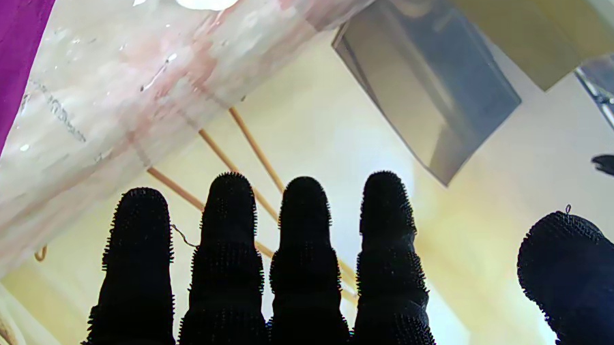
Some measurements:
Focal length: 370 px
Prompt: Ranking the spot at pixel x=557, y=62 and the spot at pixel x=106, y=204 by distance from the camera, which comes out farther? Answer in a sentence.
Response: The spot at pixel x=106, y=204 is the farther one.

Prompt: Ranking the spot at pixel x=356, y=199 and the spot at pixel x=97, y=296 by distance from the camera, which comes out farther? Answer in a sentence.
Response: The spot at pixel x=356, y=199 is the farther one.

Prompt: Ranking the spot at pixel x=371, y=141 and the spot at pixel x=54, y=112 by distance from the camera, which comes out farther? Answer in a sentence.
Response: The spot at pixel x=371, y=141 is the farther one.

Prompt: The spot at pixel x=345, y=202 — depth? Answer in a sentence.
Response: The spot at pixel x=345, y=202 sits about 68.1 centimetres away.

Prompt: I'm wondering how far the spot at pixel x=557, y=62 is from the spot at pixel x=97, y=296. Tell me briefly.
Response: Approximately 65.0 centimetres.

